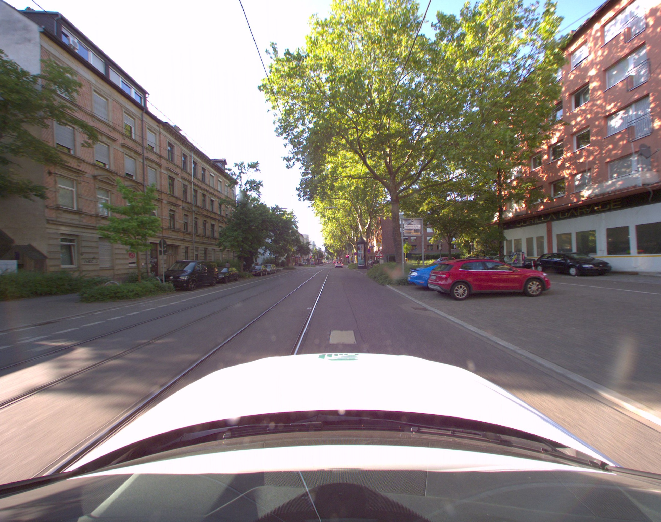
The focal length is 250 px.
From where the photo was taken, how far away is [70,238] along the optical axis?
1543 centimetres

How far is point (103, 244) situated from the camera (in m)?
17.8

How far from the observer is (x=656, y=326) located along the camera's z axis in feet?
16.6

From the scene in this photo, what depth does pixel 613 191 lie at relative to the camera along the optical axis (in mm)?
14933

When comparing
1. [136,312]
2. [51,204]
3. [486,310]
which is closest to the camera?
[486,310]

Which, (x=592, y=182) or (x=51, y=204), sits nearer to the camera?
(x=51, y=204)

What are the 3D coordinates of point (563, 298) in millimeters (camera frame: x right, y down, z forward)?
(7768, 1312, 8412)

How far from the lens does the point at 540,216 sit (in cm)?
2045

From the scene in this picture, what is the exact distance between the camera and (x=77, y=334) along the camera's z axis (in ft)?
18.6

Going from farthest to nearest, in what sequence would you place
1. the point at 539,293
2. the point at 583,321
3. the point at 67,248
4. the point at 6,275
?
the point at 67,248 > the point at 6,275 > the point at 539,293 > the point at 583,321

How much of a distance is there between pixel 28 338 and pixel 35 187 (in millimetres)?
11763

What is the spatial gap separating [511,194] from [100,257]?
30.6 m

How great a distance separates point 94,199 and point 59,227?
3.02 m

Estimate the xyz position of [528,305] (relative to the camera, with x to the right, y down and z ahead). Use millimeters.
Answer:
(5997, 1414, 7685)

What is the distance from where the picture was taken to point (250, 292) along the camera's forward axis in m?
12.6

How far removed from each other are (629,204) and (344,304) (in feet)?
59.2

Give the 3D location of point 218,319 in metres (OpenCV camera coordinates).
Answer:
(-3.14, 1.60, 6.67)

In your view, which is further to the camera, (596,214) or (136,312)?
(596,214)

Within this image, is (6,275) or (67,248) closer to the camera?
(6,275)

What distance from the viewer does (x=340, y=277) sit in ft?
73.3

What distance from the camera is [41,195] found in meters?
12.7

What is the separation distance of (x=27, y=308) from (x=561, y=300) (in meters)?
19.3

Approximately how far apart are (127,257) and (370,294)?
64.8 feet
